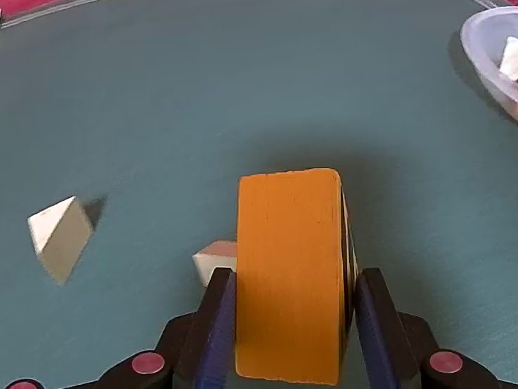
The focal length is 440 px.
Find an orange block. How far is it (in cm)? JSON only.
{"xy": [296, 274], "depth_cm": 11.1}
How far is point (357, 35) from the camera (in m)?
0.391
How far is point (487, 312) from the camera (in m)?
0.185
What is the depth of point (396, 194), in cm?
24.4
